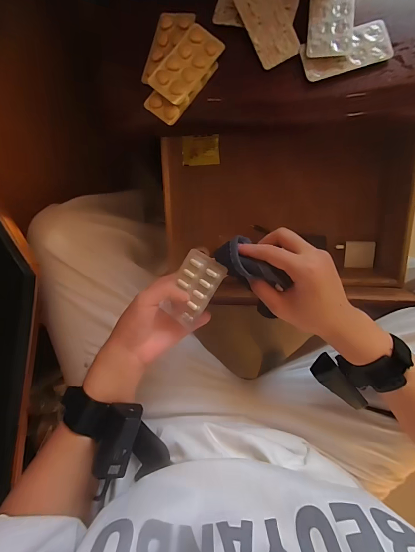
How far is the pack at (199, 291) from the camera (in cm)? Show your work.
Endpoints: (213, 258), (174, 318)
Actual span ≈ 8.1 cm
Span in pixels = √((213 - 174)² + (318 - 258)²) = 72 px
Focal length ≈ 300 px
Distance from the camera = focal length × actual span / span in pixels = 300 × 8.1 / 72 = 33.8 cm
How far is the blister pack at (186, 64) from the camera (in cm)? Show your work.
Endpoints: (212, 34), (161, 95)
Actual span ≈ 9.2 cm
Span in pixels = √((212 - 161)² + (95 - 34)²) = 80 px
Distance from the camera = focal length × actual span / span in pixels = 300 × 9.2 / 80 = 34.5 cm
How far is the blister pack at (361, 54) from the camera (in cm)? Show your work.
Endpoints: (302, 64), (390, 38)
Actual span ≈ 10.0 cm
Span in pixels = √((390 - 302)² + (64 - 38)²) = 92 px
Distance from the camera = focal length × actual span / span in pixels = 300 × 10.0 / 92 = 32.6 cm
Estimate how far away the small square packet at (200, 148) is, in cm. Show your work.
Endpoints: (181, 150), (219, 150)
Actual span ≈ 7.1 cm
Span in pixels = 219 - 181 = 38 px
Distance from the camera = focal length × actual span / span in pixels = 300 × 7.1 / 38 = 56.1 cm
